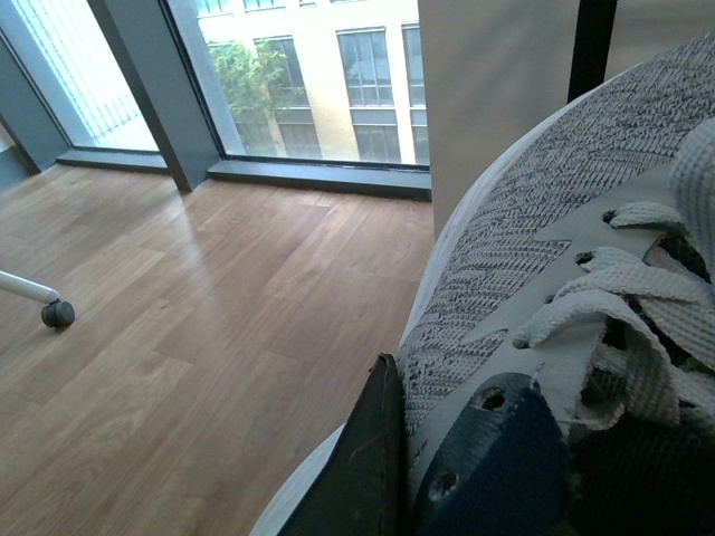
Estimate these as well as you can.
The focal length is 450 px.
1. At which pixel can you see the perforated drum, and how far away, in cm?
no perforated drum in view
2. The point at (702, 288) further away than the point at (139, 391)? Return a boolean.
false
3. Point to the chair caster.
(56, 314)
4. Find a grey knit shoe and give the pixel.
(525, 213)
